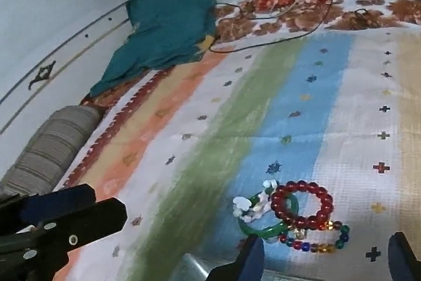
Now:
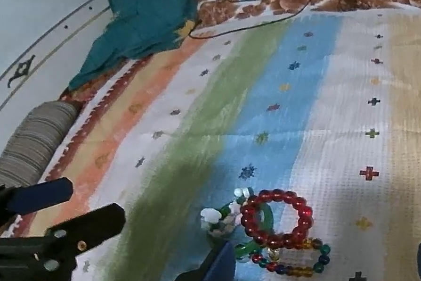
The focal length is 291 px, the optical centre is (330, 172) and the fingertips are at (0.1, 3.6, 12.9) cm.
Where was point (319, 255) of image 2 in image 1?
[340, 234]
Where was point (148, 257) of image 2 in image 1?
[181, 240]
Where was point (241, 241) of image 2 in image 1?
[270, 224]
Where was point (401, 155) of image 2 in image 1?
[409, 153]
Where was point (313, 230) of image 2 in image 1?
[334, 214]
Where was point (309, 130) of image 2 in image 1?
[328, 133]
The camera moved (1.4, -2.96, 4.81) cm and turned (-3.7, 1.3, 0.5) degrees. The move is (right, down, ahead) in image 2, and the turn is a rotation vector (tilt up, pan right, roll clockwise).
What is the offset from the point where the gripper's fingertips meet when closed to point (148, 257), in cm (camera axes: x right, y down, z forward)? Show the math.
Match in image 1: (181, 240)
Lens distortion: too large to triangulate
Estimated depth ≈ 26.8 cm
Right of the camera ≈ -20.4 cm
Down from the camera ≈ 9.5 cm
From the fingertips = (right, down, depth) − fingertips = (-20.4, 9.5, 26.8) − (0.1, 3.6, 12.9) = (-20.5, 5.9, 13.9) cm
Between the fingers? no
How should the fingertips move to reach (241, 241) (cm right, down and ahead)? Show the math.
Match in image 1: (270, 224)
Lens distortion: too large to triangulate
Estimated depth ≈ 27.7 cm
Right of the camera ≈ -9.0 cm
Down from the camera ≈ 7.0 cm
From the fingertips = (right, down, depth) − fingertips = (-9.0, 7.0, 27.7) − (0.1, 3.6, 12.9) = (-9.1, 3.4, 14.8) cm
Between the fingers? no
